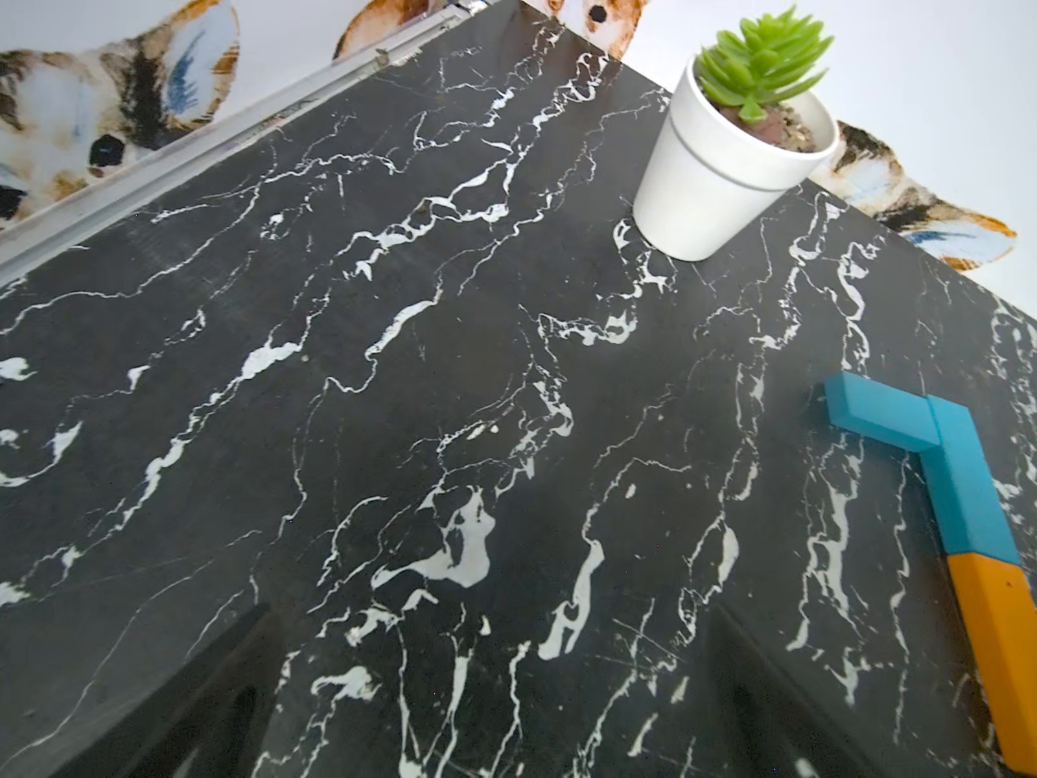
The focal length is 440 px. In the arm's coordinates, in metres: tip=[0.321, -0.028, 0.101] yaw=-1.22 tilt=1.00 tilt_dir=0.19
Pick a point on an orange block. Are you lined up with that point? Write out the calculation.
Orange block: pixel (994, 609)
Going straight down, the gripper lands at: (439, 631)
Error right in the image ≈ 0.266 m
Error up in the image ≈ 0.008 m
Image right, in the arm's axes = (cos(yaw), sin(yaw)) = (cos(-1.22), sin(-1.22)) = (0.344, -0.939)
Image up, in the arm's axes = (-sin(yaw), cos(yaw)) = (0.939, 0.344)
Move = error right · image right + error up · image up = 0.266 · (0.344, -0.939) + 0.008 · (0.939, 0.344) = (0.099, -0.247) m
New position = tip + move = (0.321, -0.028) + (0.099, -0.247) = (0.420, -0.275) m
Length of the move = √(0.099² + (-0.247)²) = 0.266 m
Lined up (within 0.02 m)? 0.266 ≥ 0.02, so no
